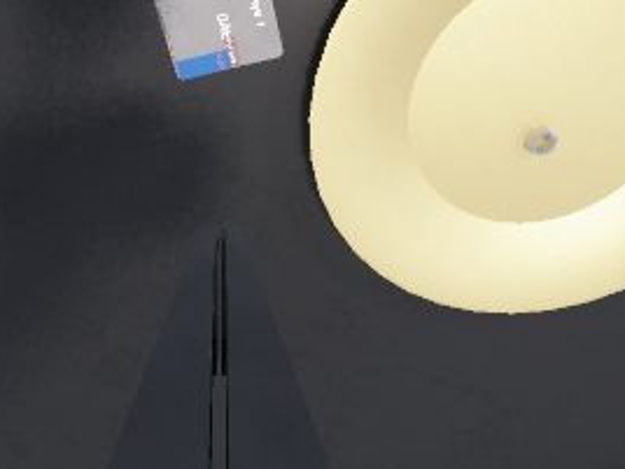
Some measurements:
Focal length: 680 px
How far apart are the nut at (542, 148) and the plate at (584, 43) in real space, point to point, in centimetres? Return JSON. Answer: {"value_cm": 5.5}
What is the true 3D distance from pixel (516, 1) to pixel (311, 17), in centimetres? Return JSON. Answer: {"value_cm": 9.6}
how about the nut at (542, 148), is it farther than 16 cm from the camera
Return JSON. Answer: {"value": true}
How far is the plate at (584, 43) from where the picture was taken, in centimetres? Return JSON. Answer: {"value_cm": 34.1}
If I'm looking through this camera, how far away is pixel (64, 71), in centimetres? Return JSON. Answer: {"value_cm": 31.8}
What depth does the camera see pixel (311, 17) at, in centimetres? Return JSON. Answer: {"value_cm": 32.0}
